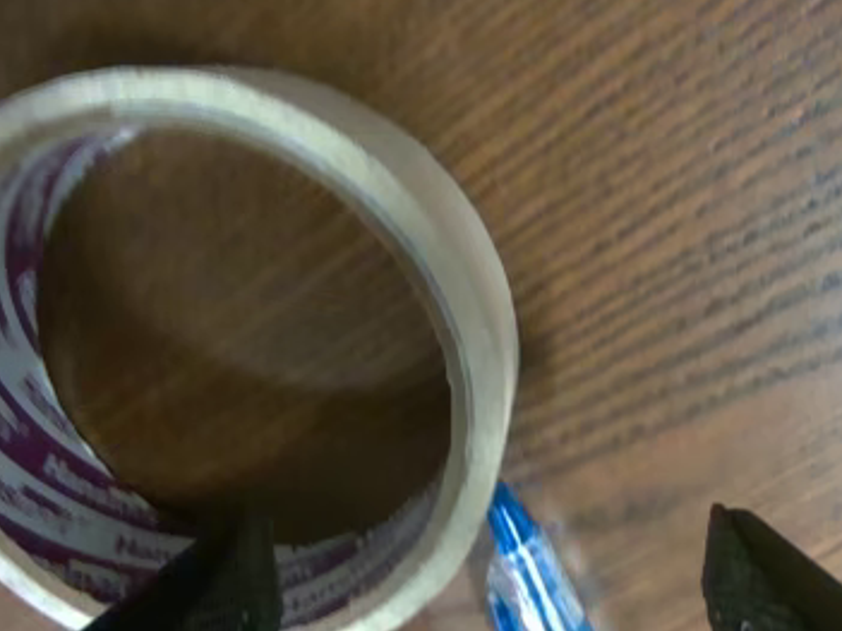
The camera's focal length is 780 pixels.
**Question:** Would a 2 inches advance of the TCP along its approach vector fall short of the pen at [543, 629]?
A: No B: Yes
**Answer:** A

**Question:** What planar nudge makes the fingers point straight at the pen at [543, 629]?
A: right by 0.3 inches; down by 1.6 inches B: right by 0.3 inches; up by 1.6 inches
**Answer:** A

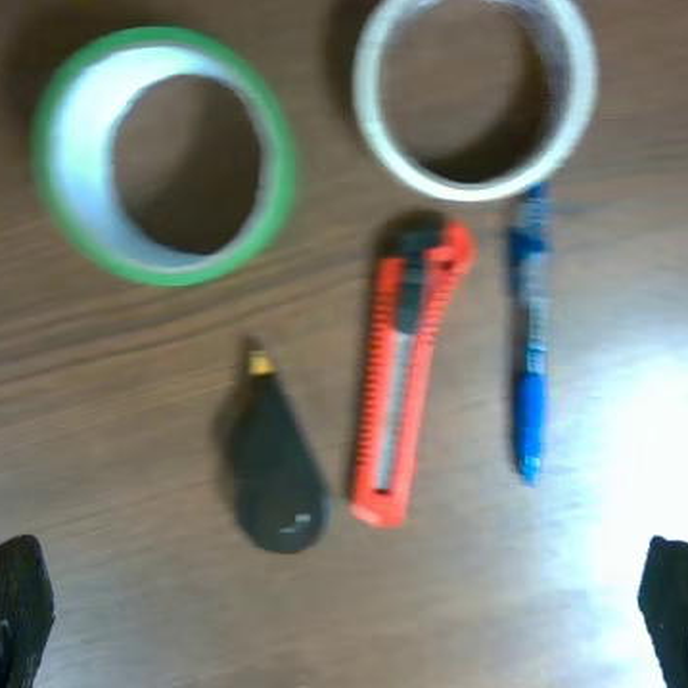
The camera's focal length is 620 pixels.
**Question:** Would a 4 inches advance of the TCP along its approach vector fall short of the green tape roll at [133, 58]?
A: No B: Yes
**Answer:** B

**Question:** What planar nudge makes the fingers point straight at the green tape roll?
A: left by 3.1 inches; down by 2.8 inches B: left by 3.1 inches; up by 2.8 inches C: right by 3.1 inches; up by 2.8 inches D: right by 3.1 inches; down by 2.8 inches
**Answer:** B

